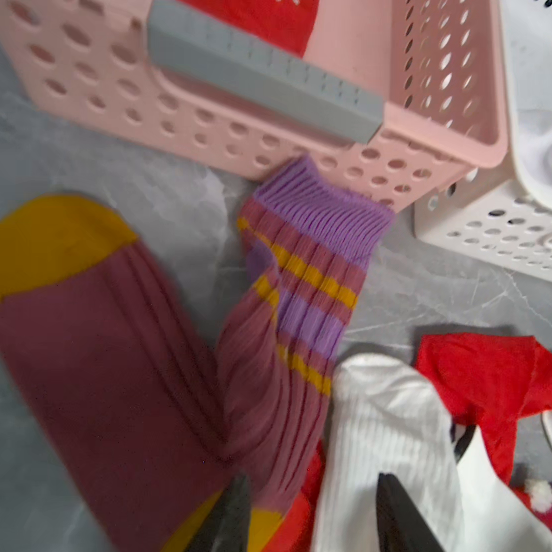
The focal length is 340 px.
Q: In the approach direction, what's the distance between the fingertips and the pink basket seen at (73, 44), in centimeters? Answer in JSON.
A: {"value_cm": 8.0}
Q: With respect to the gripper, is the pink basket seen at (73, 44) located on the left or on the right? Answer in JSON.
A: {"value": "left"}
